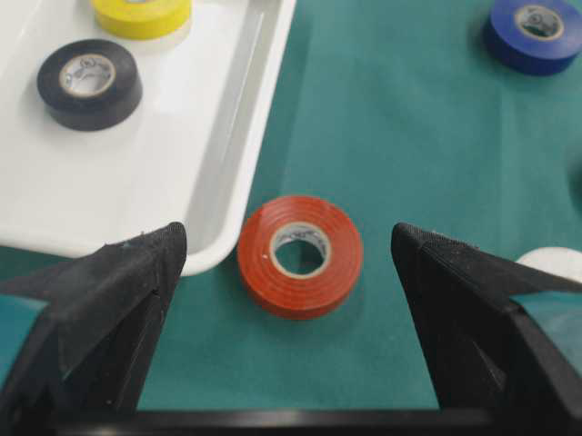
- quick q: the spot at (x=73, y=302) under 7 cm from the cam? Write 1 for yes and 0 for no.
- 0
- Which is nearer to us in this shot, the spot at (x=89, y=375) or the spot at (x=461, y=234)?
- the spot at (x=89, y=375)
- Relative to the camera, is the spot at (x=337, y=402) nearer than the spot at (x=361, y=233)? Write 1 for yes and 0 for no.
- 1
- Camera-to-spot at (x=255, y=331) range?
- 33.6 cm
